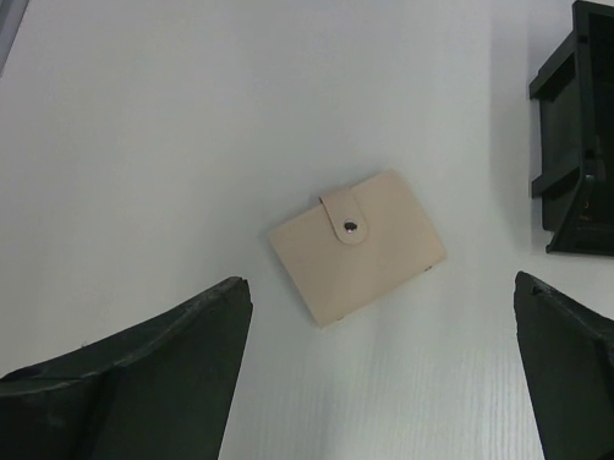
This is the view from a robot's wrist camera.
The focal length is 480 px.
Q: The tan card holder at (352, 248) within 0.4 m of the fingers' ends? Yes or no?
A: yes
